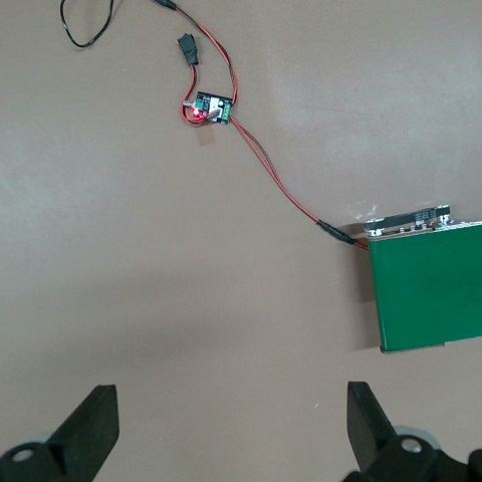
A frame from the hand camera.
What is the two-direction offset between the gripper axis and the small circuit board at (208, 104) (cm)?
Left 6.0 centimetres, up 22.0 centimetres.
30 centimetres forward along the gripper axis — would that still leave it short of the small circuit board at (208, 104)?
Yes.
